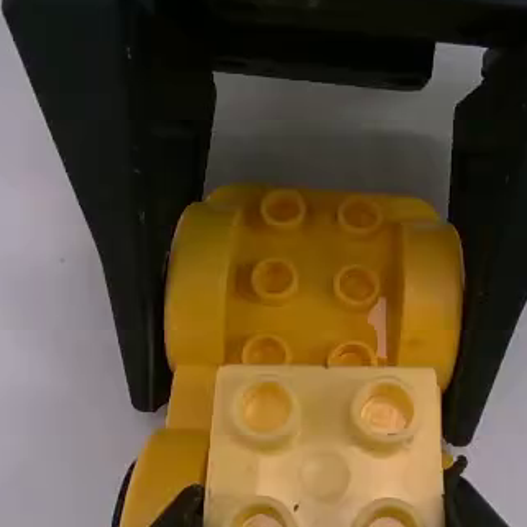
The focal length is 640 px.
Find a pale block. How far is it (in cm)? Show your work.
Pixel: (325, 435)
Opposite edges: (206, 517), (442, 517)
Span in the image = 442 - 206 = 236 px
Real span ≈ 3.1 cm
Distance from the camera = focal length * real span / span in the image = 640 * 3.1 / 236 = 8.4 cm
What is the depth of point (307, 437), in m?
0.088
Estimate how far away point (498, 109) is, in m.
0.110
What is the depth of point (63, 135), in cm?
10.3
